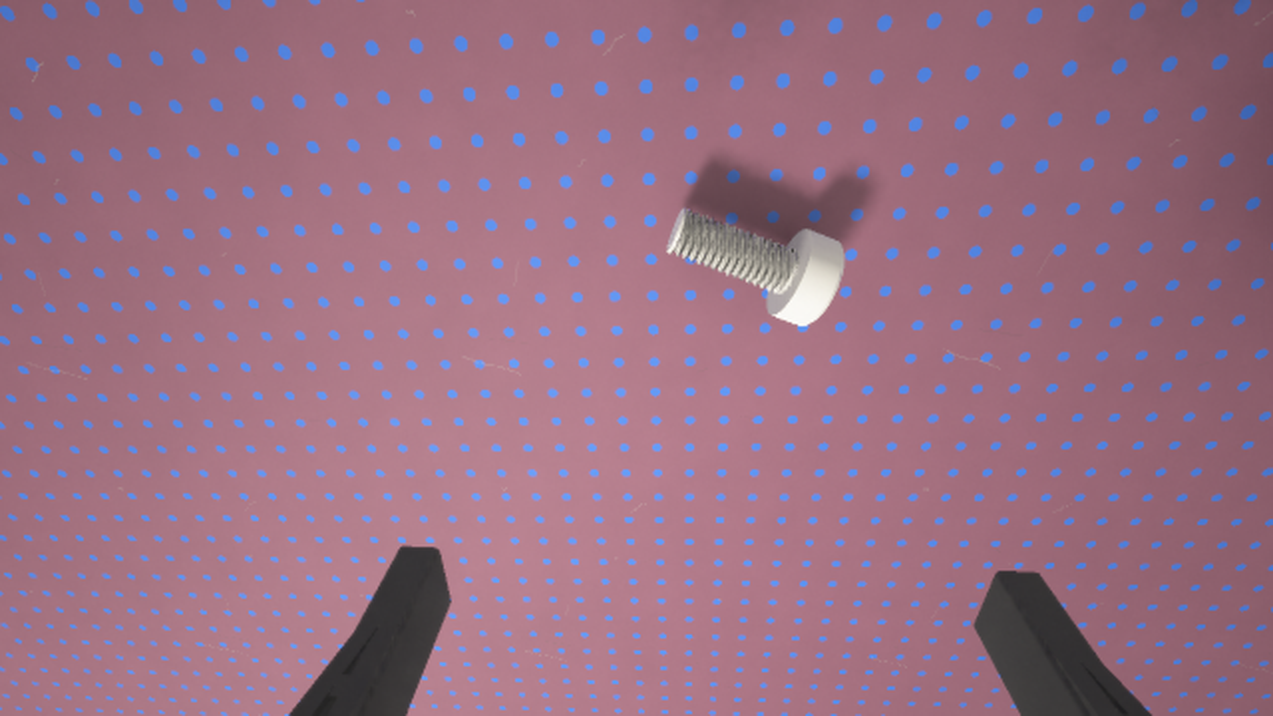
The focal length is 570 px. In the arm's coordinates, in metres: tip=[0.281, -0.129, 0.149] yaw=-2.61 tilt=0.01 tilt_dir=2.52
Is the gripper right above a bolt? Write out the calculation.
Bolt: pixel (766, 263)
Where the gripper would land: (688, 318)
Offset right in the picture ≈ 0.024 m
Offset up in the picture ≈ 0.030 m
Picture right, in the arm's axes = (cos(yaw), sin(yaw)) = (cos(-2.61), sin(-2.61)) = (-0.862, -0.507)
Picture up, in the arm's axes = (-sin(yaw), cos(yaw)) = (0.507, -0.862)
Move = offset right × picture right + offset up × picture up = 0.024 × (-0.862, -0.507) + 0.030 × (0.507, -0.862) = (-0.005, -0.038) m
New position = tip + move = (0.281, -0.129) + (-0.005, -0.038) = (0.276, -0.167) m
Length of the move = √((-0.005)² + (-0.038)²) = 0.038 m
Lined up (within 0.02 m)? 0.038 ≥ 0.02, so no
